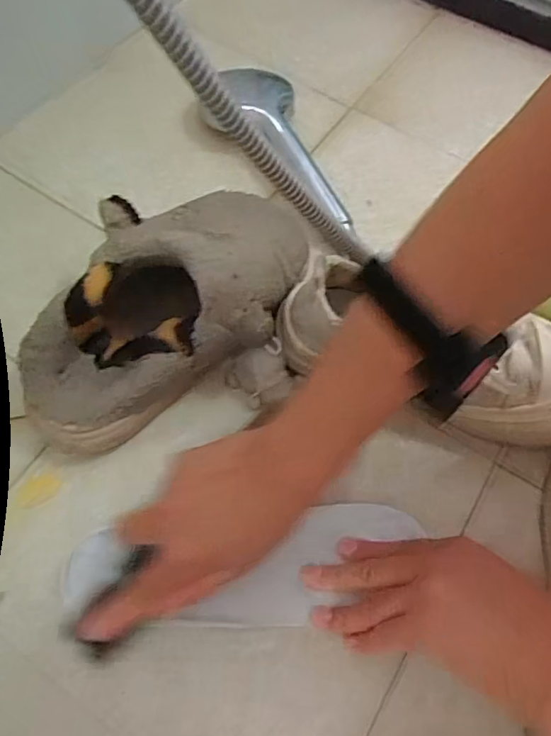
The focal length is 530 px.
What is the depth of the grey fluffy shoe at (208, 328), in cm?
42.0
